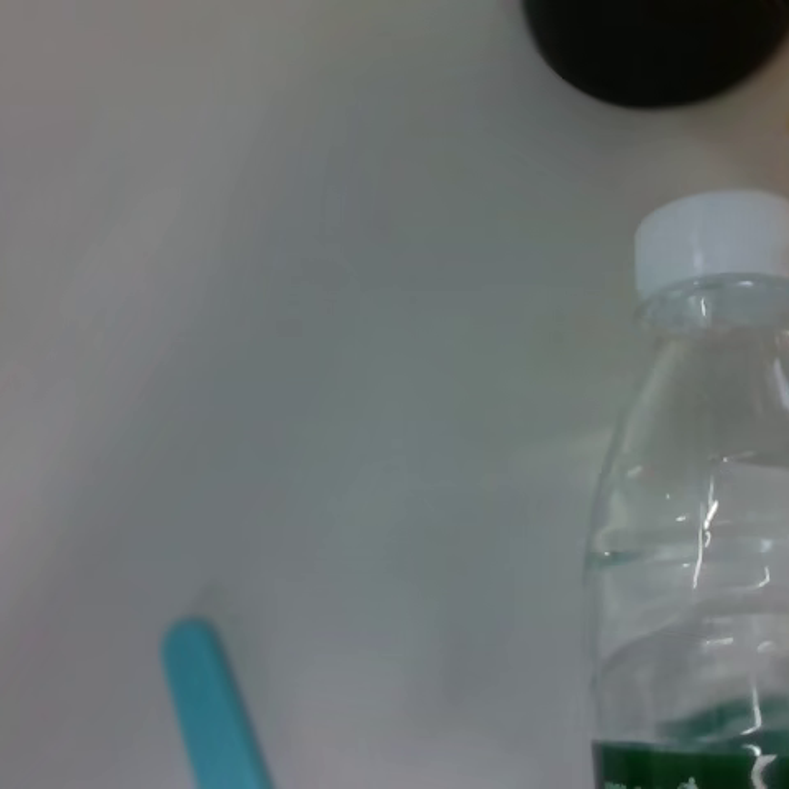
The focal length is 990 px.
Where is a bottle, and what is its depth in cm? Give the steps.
Location: (633, 53)
Opposite edges: (541, 53), (771, 53)
Span in pixels = 771 - 541 = 230 px
True span ≈ 6.2 cm
Depth = focal length · true span / span in pixels = 990 · 6.2 / 230 = 26.7 cm
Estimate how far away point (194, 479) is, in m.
0.270
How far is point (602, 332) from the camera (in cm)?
25.9
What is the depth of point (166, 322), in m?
0.284
